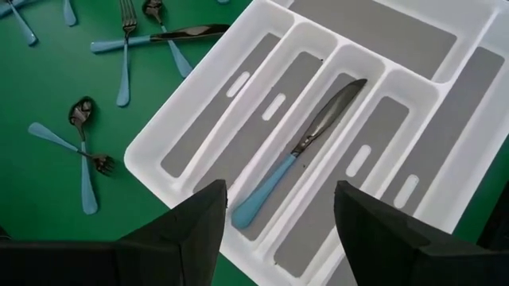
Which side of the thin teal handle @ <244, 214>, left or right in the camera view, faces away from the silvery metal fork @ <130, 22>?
right
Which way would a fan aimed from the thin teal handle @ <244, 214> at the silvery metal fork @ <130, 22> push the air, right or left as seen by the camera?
left
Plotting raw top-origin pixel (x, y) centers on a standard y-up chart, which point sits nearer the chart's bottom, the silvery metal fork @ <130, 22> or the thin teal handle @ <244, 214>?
the silvery metal fork
